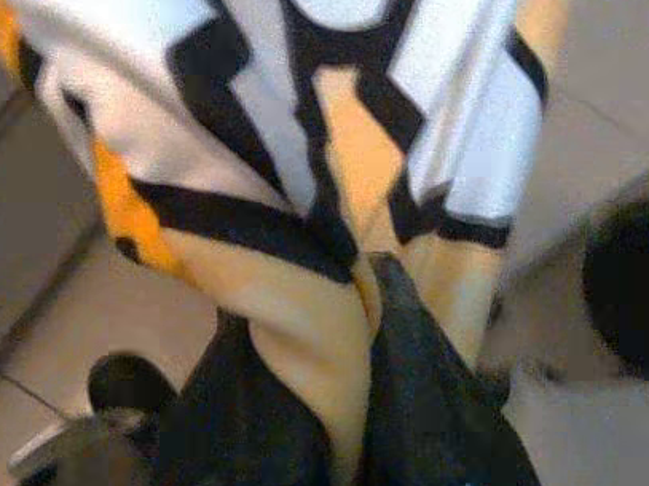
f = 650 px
Q: Work out how far the spot at pixel (356,289) is from the camera's viewpoint. In centimetres, please.
A: Roughly 6.8 cm.
Q: does the spot at pixel (7,126) exceed 20 cm in distance from the camera
A: Yes.
Q: what's the real distance the spot at pixel (337,459) to the spot at pixel (7,126)
In centimetres, please.
A: Around 32.2 cm.
Q: Note to self: check how much farther the spot at pixel (444,195) is from the camera than the spot at pixel (109,187). In centimetres, please.
A: The spot at pixel (444,195) is 3.5 cm farther back.
Q: Along the viewing direction, how far away is the spot at pixel (200,82) (centimetres)?
A: 6.5 cm or so.
Q: what depth is the spot at pixel (456,445) at
In centimetres, please.
A: 6.2 cm from the camera.
